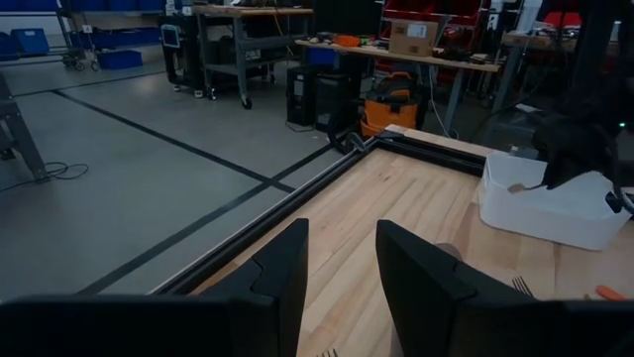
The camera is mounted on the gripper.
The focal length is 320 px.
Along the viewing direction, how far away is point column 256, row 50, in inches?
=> 146.4
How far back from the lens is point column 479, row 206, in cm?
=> 58.9
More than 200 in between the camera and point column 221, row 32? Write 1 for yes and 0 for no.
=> 0
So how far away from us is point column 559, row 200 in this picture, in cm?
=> 52.4
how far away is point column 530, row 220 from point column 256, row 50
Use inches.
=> 147.6
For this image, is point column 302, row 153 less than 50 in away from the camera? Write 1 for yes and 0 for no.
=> 0
